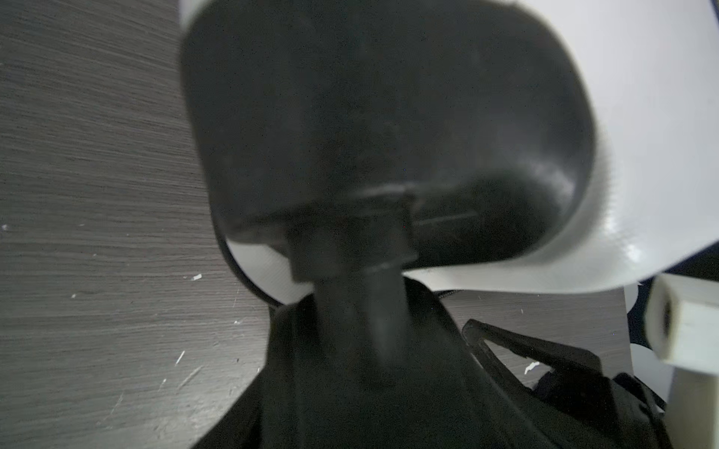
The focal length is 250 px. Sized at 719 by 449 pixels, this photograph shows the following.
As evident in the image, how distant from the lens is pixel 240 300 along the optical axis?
0.717 feet

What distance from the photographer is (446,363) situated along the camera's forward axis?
0.203 ft

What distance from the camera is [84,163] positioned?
187 millimetres

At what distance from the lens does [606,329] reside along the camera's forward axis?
453 millimetres

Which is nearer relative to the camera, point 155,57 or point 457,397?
point 457,397

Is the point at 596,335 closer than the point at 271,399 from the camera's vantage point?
No

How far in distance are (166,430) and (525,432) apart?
0.825 ft

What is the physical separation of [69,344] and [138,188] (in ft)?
0.355

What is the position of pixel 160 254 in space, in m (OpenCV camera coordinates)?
(-0.164, 0.029, 0.199)

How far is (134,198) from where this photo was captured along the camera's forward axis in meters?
0.196

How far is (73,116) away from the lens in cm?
18.7

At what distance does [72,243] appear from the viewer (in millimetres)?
179

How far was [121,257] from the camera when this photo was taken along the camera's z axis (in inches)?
7.44

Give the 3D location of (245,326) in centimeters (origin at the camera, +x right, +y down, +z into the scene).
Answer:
(-10.6, 9.0, 21.8)

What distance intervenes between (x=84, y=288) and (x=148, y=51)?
0.183 metres

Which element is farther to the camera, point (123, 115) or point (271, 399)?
point (123, 115)

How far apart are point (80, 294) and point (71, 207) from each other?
0.058m
